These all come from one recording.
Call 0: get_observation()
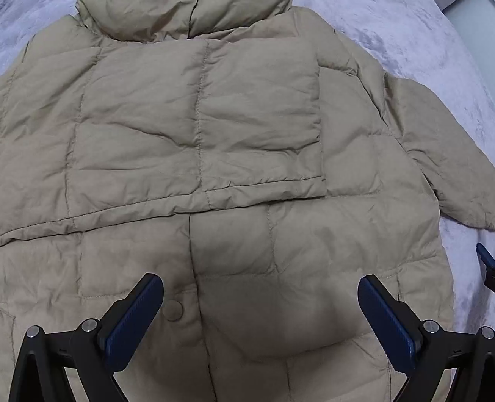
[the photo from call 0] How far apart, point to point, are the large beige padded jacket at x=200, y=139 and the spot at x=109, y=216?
Around 8.1 cm.
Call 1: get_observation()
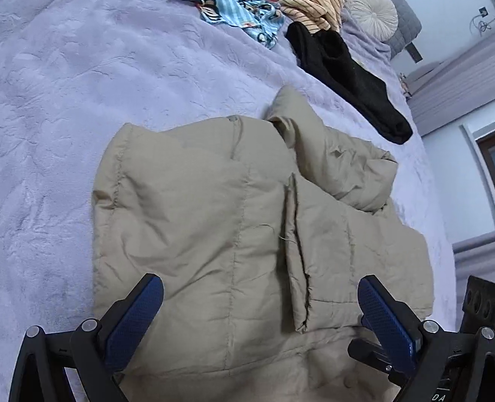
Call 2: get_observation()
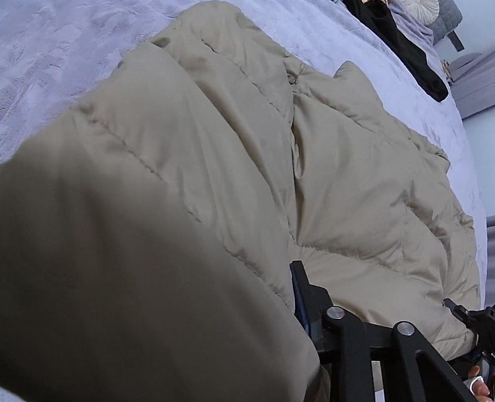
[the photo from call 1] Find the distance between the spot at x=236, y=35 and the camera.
Around 32.2 cm.
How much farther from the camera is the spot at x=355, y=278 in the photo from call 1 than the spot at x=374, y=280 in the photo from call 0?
12.9 cm.
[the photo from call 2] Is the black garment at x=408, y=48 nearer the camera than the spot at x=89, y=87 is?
No.
